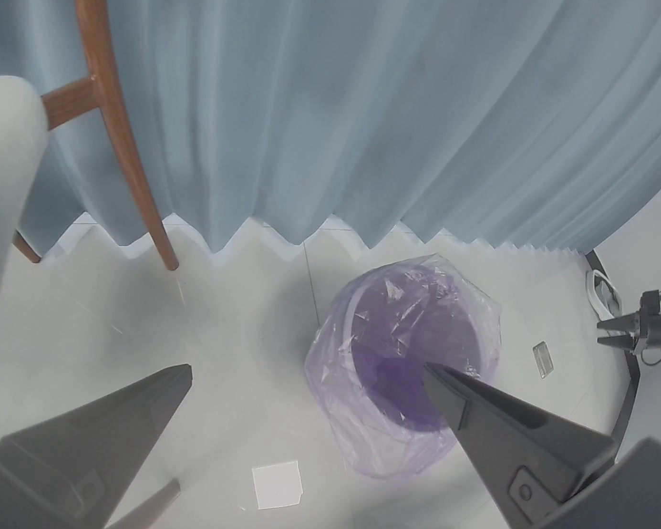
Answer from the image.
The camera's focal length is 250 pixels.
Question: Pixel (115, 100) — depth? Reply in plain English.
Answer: Along the camera's viewing axis, pixel (115, 100) is 12.8 cm out.

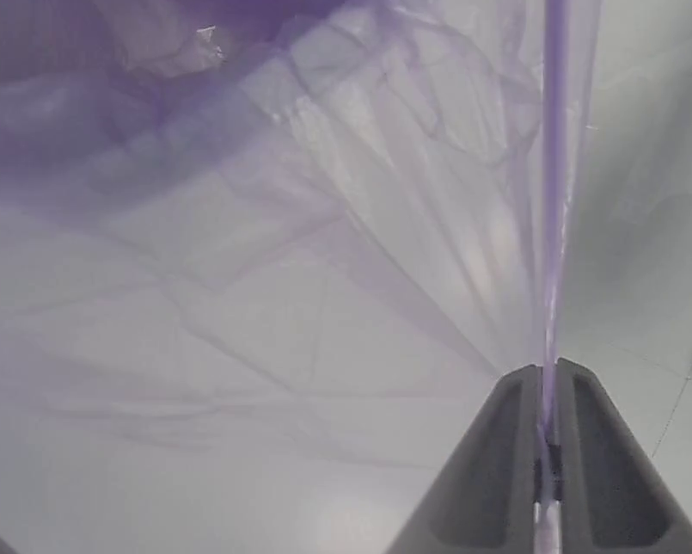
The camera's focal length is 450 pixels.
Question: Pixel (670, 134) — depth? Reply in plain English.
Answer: Along the camera's viewing axis, pixel (670, 134) is 29.2 cm out.

